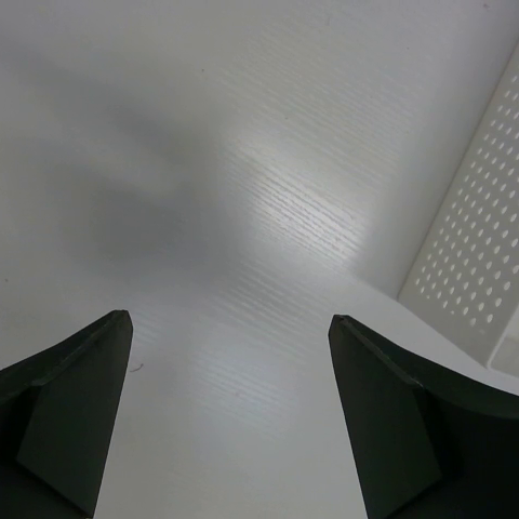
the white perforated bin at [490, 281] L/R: right
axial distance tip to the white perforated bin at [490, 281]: 6 centimeters
